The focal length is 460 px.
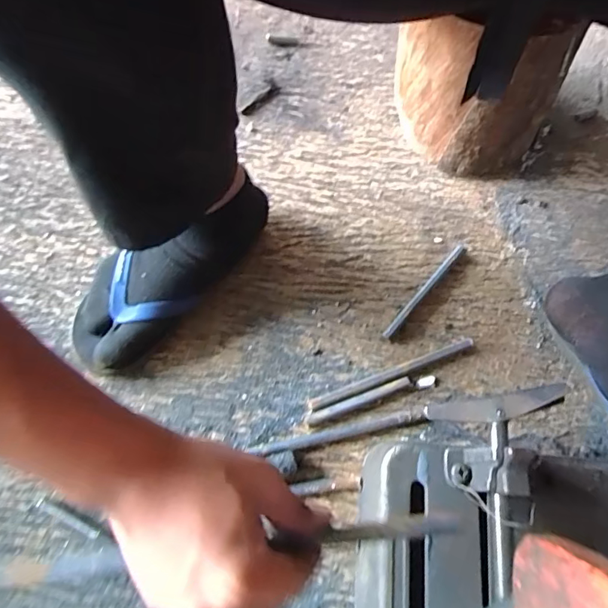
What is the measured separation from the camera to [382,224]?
56.7cm

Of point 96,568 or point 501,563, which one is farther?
point 96,568

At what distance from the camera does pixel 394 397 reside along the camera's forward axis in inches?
19.47

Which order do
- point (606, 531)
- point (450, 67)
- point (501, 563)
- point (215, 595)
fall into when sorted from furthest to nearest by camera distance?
1. point (450, 67)
2. point (606, 531)
3. point (501, 563)
4. point (215, 595)

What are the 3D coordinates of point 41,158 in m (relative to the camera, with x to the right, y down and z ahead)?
(-0.324, -0.180, 0.565)

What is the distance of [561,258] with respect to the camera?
0.560 meters

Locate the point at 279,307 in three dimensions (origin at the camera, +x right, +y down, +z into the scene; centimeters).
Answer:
(-2.8, 0.4, 52.2)

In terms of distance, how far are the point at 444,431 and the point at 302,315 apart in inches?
7.80

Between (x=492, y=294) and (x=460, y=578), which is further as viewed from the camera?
(x=492, y=294)

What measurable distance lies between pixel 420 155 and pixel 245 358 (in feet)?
1.147

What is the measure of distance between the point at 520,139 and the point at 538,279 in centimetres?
16.9

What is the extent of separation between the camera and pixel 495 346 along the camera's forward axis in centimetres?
52.1

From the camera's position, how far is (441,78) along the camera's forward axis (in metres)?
0.489

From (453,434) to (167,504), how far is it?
14.00 inches

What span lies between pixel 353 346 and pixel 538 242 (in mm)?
270

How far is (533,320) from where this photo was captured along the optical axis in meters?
0.529

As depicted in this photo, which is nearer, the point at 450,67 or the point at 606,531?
the point at 606,531

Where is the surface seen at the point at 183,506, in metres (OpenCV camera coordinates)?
(-0.057, 0.096, 0.217)

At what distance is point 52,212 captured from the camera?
543 mm

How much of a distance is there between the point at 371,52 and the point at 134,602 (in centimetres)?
72.8

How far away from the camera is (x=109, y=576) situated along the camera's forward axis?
425mm

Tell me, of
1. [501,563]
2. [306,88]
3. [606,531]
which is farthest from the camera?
[306,88]

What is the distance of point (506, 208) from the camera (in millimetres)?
580
